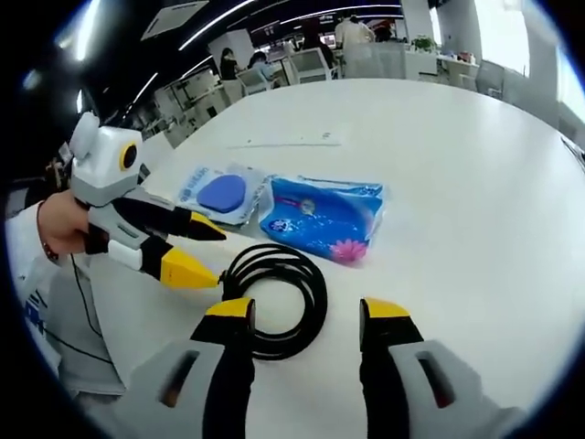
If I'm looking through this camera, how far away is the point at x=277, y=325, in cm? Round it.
16 cm

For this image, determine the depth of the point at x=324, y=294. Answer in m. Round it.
0.16 m

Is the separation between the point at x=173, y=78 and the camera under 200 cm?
no

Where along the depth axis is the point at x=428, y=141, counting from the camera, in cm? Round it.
28 cm

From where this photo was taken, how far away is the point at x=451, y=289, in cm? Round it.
13 cm

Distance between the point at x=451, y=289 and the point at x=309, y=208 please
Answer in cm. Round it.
18 cm

